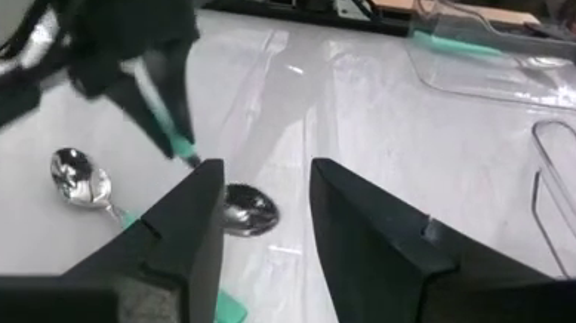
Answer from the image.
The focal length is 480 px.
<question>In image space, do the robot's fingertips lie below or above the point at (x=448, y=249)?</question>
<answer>above</answer>
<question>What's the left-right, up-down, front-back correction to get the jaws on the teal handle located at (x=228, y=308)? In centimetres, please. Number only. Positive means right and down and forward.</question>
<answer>[-0.5, 16.6, 12.7]</answer>
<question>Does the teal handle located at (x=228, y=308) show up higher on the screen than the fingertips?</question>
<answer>no</answer>
